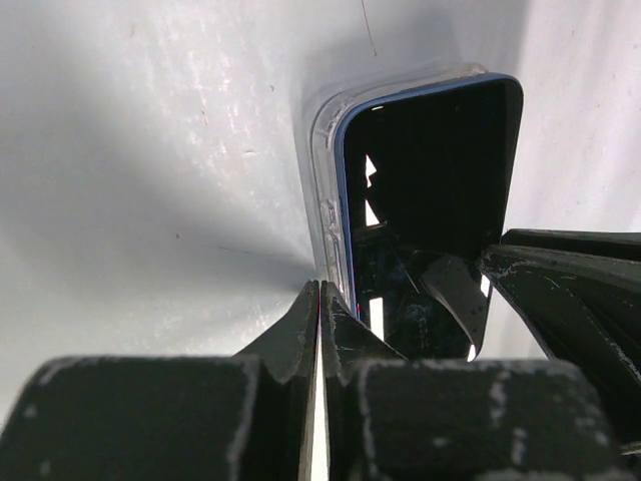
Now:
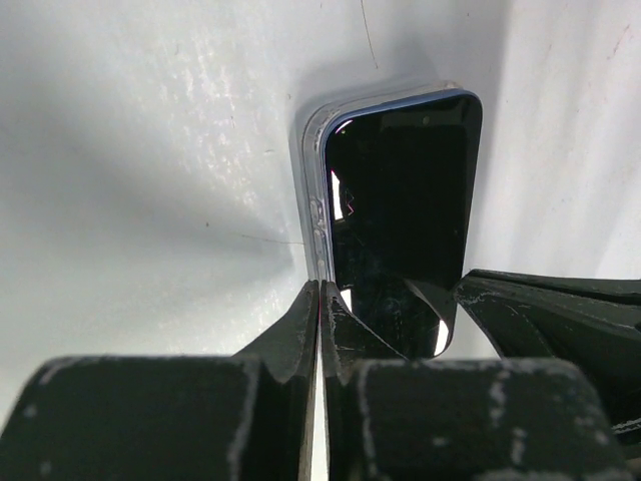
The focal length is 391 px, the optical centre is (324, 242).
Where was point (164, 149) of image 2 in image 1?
[122, 151]
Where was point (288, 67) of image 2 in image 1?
[270, 53]
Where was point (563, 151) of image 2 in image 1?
[581, 149]
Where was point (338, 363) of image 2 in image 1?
on the gripper
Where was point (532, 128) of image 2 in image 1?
[549, 124]
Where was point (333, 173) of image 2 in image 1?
moved
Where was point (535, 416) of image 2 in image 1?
on the gripper
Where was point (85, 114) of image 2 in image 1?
[18, 109]
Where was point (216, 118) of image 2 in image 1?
[184, 114]
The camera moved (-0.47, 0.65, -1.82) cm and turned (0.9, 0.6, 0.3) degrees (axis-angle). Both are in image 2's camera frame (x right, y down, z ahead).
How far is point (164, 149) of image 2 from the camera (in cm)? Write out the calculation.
In image 1: (122, 151)
Lens distortion: small
Corrected for the turn = (122, 151) rotated by (-0.9, -0.6, -0.3) degrees = (117, 158)
Parallax in x = 117 - 164 = -47 px
Pixels from centre = 117 - 324 = -207 px
Depth = (focal length * move right - pixels from centre * move ahead) / parallax = (391 * (-0.47) - (-207) * (-1.82)) / (-47) = (-183.77 - 376.74) / (-47) = -560.51 / (-47) = 11.9 cm
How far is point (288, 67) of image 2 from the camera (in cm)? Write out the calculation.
In image 1: (270, 53)
Lens distortion: small
Corrected for the turn = (270, 53) rotated by (-0.9, -0.6, -0.3) degrees = (265, 61)
Parallax in x = 265 - 288 = -23 px
Pixels from centre = 265 - 324 = -59 px
Depth = (focal length * move right - pixels from centre * move ahead) / parallax = (391 * (-0.47) - (-59) * (-1.82)) / (-23) = (-183.77 - 107.38) / (-23) = -291.15 / (-23) = 12.7 cm
